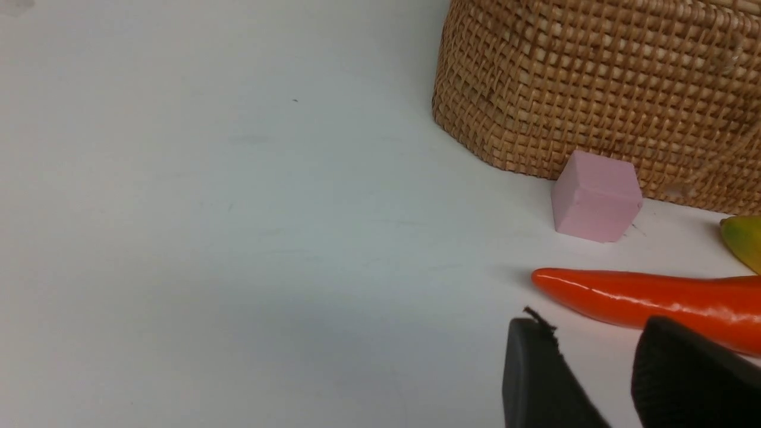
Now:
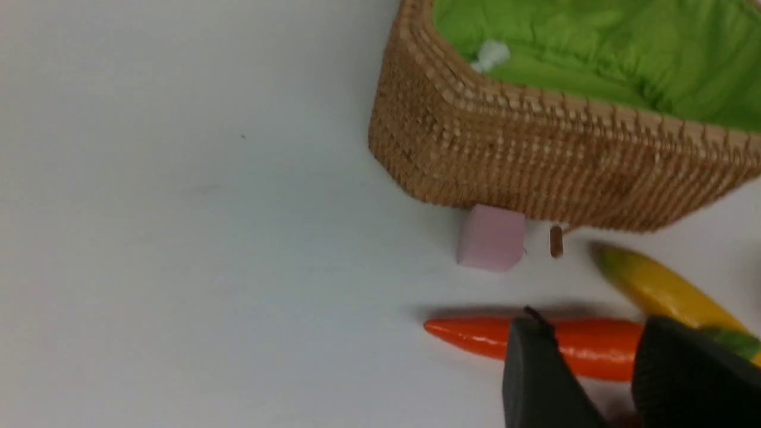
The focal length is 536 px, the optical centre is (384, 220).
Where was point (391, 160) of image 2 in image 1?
[463, 121]
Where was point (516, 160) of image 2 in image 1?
[624, 75]
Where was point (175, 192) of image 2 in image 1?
[216, 140]
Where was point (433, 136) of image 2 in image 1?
[525, 47]
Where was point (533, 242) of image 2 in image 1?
[638, 216]
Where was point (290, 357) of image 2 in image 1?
[356, 302]
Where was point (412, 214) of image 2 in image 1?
[491, 181]
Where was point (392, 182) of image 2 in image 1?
[463, 153]
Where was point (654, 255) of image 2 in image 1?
out of view
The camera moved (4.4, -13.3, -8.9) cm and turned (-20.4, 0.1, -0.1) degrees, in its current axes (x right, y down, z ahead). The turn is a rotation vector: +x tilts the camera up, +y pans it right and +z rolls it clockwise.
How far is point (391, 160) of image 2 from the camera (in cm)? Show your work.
In image 1: (463, 121)
Lens distortion: small
With the camera's turn undone = (463, 121) rotated by (20.4, -0.1, 0.1) degrees = (474, -100)
Parallax in y = -100 − 160 = -260 px
Pixels from centre = -100 − 220 = -320 px
Depth = (focal length × move down − pixels from centre × move ahead) / parallax = (536 × (-13.3) − (-320) × (-8.9)) / (-260) = (-7128.8 − 2848) / (-260) = -9976.8 / (-260) = 38.4 cm
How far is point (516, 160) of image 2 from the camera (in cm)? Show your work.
In image 1: (624, 75)
Lens distortion: small
With the camera's turn undone = (624, 75) rotated by (20.4, -0.1, 0.1) degrees = (668, -162)
Parallax in y = -162 − 160 = -322 px
Pixels from centre = -162 − 220 = -382 px
Depth = (focal length × move down − pixels from centre × move ahead) / parallax = (536 × (-13.3) − (-382) × (-8.9)) / (-322) = (-7128.8 − 3399.8) / (-322) = -10528.6 / (-322) = 32.7 cm
